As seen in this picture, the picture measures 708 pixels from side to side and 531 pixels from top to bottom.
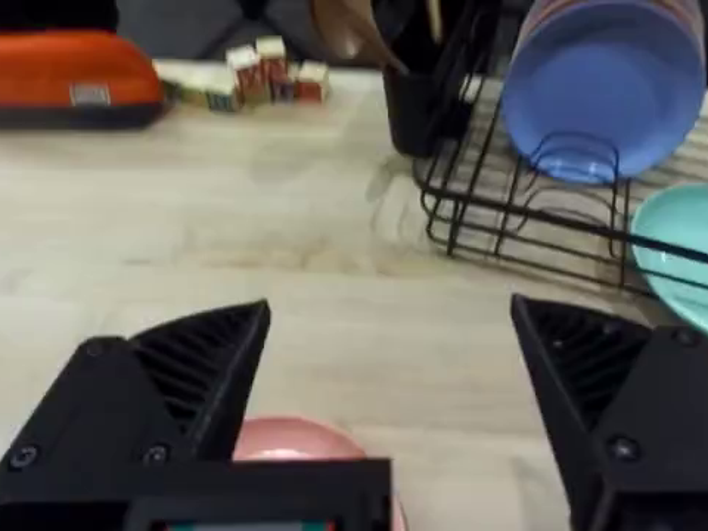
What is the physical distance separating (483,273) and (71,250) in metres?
0.379

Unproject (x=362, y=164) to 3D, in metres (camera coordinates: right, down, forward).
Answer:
(0.009, -0.108, 0.574)

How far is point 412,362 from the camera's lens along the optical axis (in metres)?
0.434

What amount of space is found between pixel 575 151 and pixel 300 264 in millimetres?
303

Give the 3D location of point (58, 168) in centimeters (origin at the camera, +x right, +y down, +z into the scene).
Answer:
(-30.9, -10.2, 58.0)

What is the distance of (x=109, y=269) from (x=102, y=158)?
15.6 centimetres

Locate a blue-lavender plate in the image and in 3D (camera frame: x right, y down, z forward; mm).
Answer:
(605, 81), at (237, -174, 494)

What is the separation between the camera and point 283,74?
0.616 m

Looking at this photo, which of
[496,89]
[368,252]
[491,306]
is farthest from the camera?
[496,89]

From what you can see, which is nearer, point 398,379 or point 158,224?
point 398,379

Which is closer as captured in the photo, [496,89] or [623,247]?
[623,247]

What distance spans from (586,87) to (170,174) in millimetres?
425

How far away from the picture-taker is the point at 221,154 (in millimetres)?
588

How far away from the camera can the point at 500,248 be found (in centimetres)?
50.0

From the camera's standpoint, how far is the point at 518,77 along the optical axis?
0.514 m

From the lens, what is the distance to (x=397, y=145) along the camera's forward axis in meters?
0.528

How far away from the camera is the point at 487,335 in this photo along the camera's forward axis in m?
0.447

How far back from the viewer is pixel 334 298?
0.472 meters

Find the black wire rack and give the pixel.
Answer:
(524, 221)
